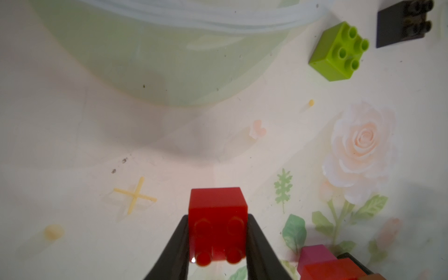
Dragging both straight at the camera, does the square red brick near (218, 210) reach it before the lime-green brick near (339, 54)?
yes
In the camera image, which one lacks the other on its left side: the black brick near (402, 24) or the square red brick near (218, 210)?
the square red brick
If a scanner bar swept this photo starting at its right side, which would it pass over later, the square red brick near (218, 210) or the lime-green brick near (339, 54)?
the square red brick
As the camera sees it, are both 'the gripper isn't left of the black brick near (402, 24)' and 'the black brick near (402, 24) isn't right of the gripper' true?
no
